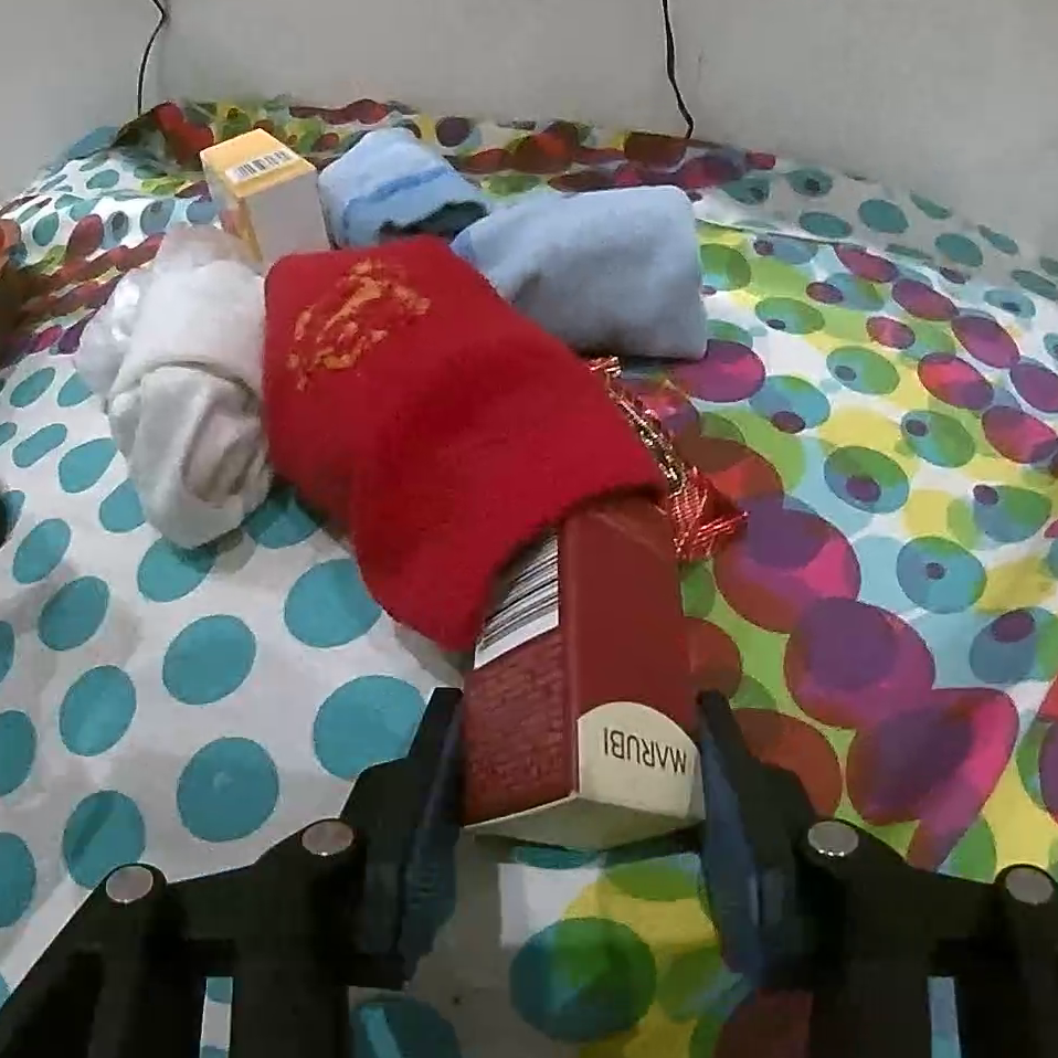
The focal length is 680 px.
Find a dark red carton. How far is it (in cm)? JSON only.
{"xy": [580, 670], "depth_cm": 9.6}
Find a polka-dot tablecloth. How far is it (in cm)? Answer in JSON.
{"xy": [137, 670], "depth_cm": 13.7}
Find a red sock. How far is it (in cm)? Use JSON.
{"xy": [413, 403], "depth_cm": 12.0}
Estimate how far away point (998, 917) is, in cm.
6.1
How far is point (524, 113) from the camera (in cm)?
31.8
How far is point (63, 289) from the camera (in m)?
0.263
